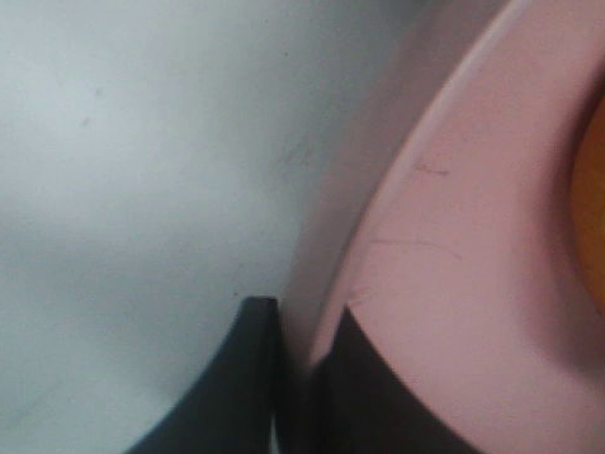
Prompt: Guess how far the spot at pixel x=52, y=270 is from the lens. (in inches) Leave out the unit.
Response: 8.3

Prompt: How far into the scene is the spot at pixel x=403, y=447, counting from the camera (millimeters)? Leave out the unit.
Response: 72

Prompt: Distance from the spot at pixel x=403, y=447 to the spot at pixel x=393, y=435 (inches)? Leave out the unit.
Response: 0.1

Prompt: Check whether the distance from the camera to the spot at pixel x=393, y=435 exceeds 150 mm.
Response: no

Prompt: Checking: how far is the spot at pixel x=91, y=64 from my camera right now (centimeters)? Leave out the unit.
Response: 19.0

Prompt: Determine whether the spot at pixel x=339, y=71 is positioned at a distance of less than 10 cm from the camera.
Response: no

